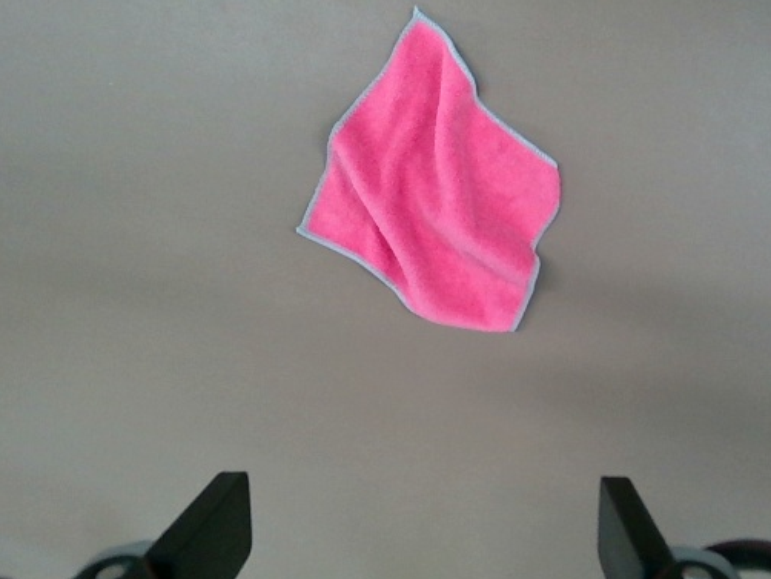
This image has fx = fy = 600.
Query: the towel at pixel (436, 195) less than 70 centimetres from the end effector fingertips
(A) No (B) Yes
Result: B
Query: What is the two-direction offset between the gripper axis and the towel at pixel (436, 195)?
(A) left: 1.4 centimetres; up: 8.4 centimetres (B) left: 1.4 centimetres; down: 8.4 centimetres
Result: A
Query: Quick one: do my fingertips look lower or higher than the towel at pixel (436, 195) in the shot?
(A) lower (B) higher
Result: A
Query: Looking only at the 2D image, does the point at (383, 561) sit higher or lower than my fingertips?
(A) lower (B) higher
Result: A
